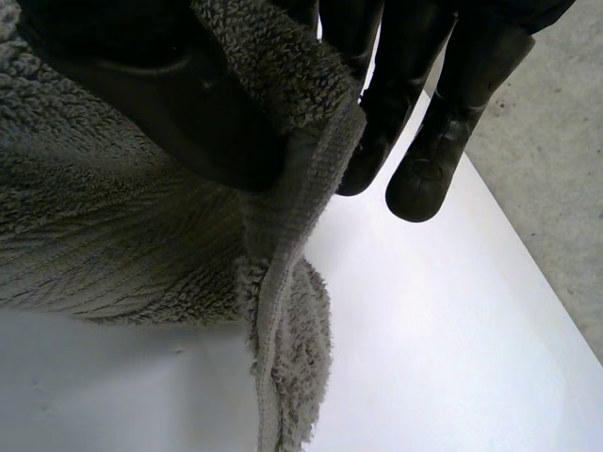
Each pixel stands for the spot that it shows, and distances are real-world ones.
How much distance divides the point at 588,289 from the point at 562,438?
0.936ft

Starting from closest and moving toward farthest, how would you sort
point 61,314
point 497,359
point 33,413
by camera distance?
point 33,413 → point 61,314 → point 497,359

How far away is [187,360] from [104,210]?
0.066m

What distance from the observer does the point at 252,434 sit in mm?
148

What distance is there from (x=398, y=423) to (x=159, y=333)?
0.459ft

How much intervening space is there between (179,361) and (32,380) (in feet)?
0.156

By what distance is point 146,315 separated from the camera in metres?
0.145

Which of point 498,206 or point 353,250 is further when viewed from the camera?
point 498,206

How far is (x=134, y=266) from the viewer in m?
0.142

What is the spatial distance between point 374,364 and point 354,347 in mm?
17

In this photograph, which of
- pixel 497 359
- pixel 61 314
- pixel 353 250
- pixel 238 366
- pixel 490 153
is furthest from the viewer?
pixel 490 153

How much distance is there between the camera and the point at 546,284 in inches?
20.96

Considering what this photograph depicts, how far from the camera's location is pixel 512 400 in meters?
0.295

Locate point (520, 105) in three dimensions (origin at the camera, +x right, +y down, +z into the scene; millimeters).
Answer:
(317, -167, 525)

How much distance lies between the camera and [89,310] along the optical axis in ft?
0.440

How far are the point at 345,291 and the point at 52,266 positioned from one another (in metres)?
0.153

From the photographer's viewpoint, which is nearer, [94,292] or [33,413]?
[33,413]

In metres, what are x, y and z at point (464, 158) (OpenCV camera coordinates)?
(0.251, -0.097, 0.560)

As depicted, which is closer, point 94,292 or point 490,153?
point 94,292

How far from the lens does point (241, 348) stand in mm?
164

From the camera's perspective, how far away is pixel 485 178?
0.572m

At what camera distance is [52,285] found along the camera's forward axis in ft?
0.420

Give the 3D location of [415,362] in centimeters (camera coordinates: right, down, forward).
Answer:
(7.5, 8.9, 23.7)
